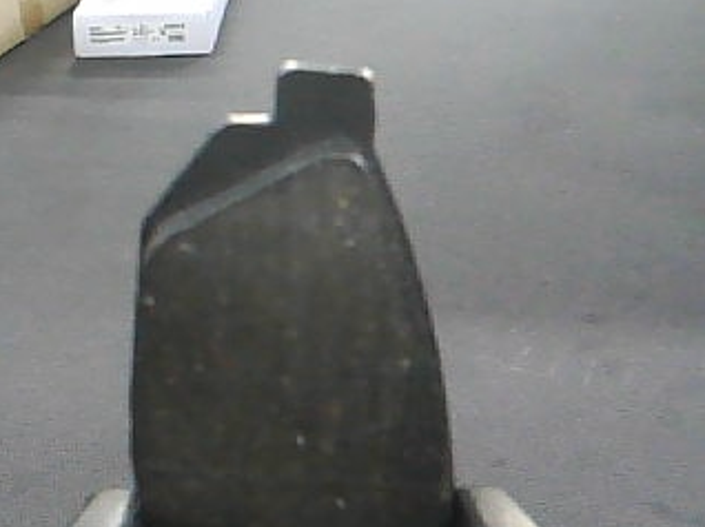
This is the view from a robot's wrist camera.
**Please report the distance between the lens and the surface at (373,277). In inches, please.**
The surface at (373,277) appears at a camera distance of 4.7 inches.

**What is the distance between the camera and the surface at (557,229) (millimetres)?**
The range from the camera to the surface at (557,229) is 769 millimetres.

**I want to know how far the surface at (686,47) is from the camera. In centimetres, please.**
Measured from the camera, the surface at (686,47) is 108.1 centimetres away.

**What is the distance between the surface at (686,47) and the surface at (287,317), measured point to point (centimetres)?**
The surface at (287,317) lies at a distance from the surface at (686,47) of about 103.8 centimetres.

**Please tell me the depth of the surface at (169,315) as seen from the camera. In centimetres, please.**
The camera is separated from the surface at (169,315) by 11.9 centimetres.

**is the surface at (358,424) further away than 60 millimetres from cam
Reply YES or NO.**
YES

